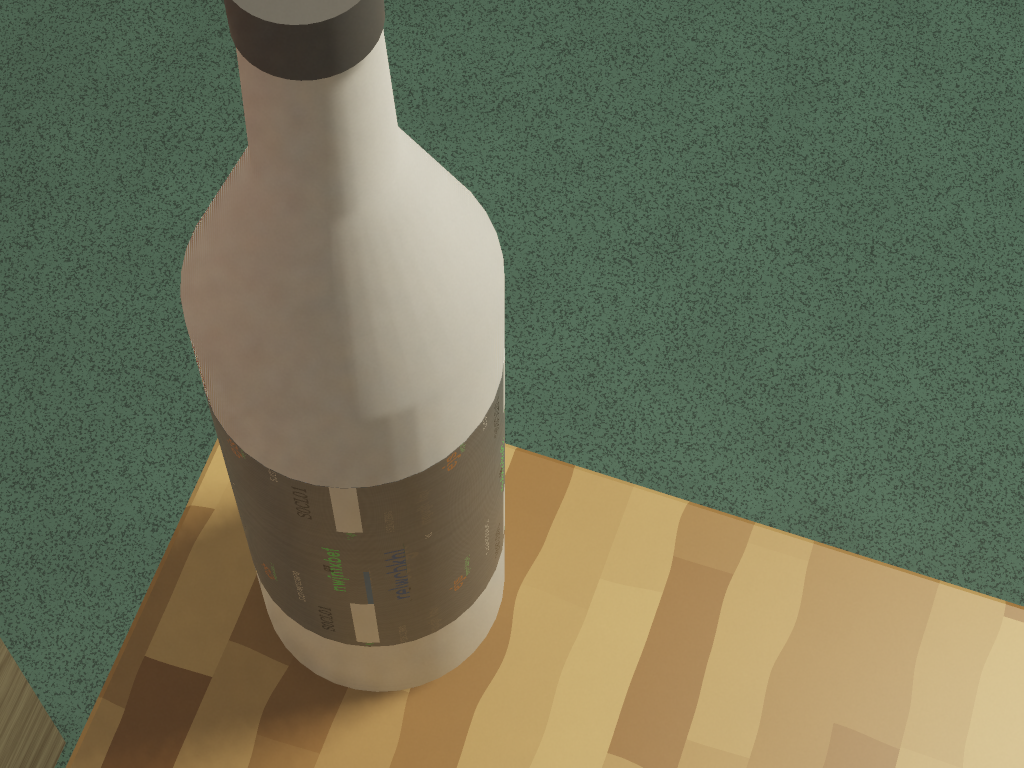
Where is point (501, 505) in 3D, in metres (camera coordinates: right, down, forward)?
(-0.003, 0.034, 0.574)

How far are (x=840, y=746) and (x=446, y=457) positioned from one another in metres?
0.191

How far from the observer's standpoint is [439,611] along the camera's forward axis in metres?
0.580

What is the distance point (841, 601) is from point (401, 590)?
0.520 feet

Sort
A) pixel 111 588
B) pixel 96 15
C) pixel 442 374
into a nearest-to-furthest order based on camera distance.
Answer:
pixel 442 374
pixel 111 588
pixel 96 15

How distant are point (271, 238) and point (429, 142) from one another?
1.097 m

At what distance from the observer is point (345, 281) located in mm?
436

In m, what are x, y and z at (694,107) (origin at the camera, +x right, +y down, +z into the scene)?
(0.137, -0.208, 1.535)

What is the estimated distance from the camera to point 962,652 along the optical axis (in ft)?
2.073

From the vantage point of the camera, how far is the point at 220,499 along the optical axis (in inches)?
25.79

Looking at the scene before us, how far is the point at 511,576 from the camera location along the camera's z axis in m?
0.643

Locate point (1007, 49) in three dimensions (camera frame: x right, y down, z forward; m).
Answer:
(0.379, -0.256, 1.561)

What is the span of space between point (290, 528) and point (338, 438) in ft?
0.208

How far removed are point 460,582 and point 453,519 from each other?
0.151 feet

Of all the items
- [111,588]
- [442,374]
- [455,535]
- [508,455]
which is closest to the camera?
[442,374]

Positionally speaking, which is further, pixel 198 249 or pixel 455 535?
pixel 455 535

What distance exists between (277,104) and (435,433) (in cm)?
11.3

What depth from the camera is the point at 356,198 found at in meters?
0.422

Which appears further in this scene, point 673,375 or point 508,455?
point 673,375

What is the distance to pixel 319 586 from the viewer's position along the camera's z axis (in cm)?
55.4

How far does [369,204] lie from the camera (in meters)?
0.427

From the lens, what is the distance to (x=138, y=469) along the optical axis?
4.575 ft
